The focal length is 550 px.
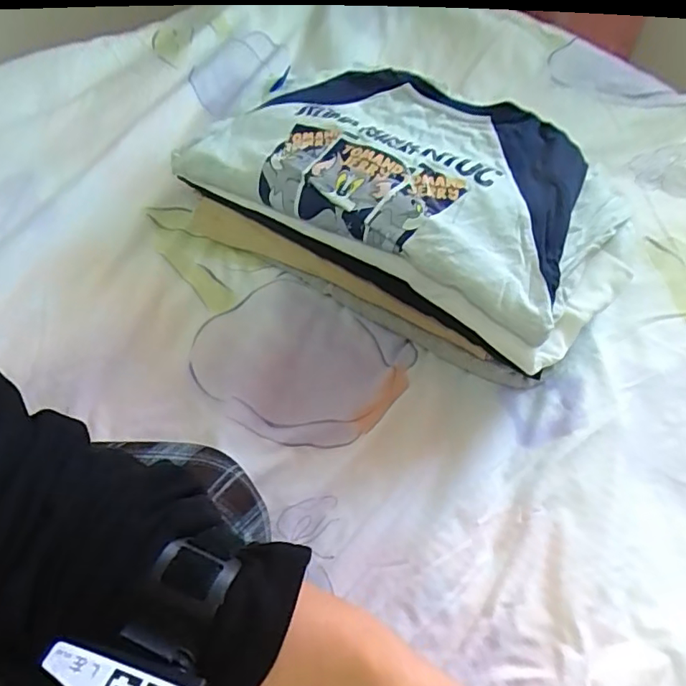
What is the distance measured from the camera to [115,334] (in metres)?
0.515

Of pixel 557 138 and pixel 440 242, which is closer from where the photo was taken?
pixel 440 242

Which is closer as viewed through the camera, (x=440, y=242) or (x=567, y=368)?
(x=440, y=242)

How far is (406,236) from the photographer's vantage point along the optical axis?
451 mm

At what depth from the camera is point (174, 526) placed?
0.844 feet

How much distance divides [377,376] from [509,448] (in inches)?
5.15

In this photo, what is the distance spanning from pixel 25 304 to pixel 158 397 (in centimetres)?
18.8

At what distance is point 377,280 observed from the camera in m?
0.477

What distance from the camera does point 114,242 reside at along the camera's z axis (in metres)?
0.577

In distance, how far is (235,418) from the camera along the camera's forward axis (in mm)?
474

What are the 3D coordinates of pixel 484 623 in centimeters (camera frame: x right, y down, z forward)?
(10.0, 19.9, 39.0)

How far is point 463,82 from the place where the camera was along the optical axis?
87.5 centimetres

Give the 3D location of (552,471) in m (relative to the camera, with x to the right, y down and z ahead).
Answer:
(0.172, 0.105, 0.450)

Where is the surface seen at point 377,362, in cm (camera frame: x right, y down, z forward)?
(3.3, 1.8, 51.8)

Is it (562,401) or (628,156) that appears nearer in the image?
(562,401)

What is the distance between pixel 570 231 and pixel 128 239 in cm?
43.6

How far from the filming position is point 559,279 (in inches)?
17.99

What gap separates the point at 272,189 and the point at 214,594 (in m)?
0.333

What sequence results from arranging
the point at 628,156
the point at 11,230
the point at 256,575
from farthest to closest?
the point at 628,156 → the point at 11,230 → the point at 256,575

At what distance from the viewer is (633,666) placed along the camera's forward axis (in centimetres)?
38.0

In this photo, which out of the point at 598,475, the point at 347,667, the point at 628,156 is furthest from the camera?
the point at 628,156

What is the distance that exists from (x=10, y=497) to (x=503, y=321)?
13.58 inches

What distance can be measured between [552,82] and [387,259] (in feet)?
1.697
